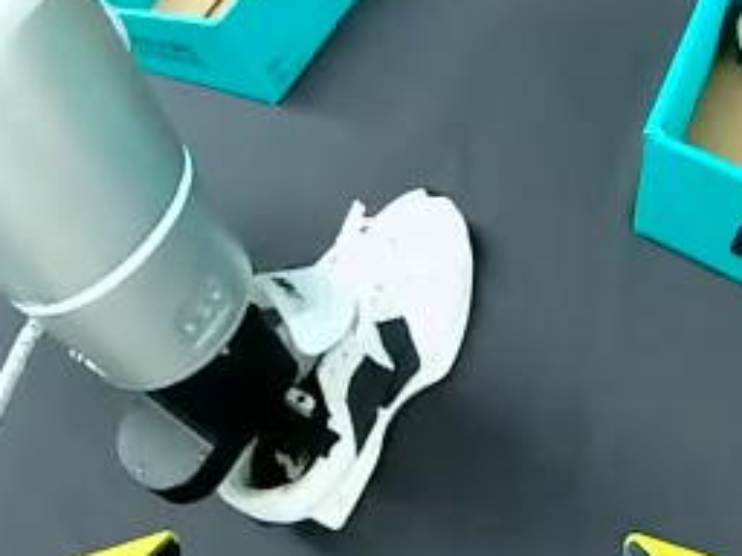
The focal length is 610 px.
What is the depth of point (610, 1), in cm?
55.5
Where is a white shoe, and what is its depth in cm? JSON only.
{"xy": [401, 262], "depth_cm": 47.2}
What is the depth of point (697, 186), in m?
0.37
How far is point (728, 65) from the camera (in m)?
0.49
